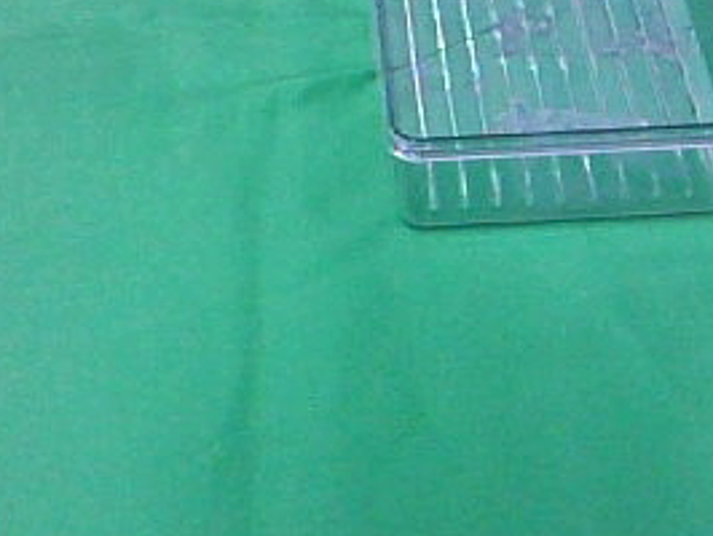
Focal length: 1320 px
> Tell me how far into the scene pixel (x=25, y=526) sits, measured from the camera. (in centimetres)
approximately 38.6 cm
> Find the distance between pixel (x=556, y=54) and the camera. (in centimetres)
approximately 49.6 cm
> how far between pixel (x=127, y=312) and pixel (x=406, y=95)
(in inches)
approximately 5.1 in
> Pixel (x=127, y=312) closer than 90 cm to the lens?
yes
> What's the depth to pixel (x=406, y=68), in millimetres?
approximately 489 mm
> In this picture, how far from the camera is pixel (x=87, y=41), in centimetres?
approximately 50.2 cm
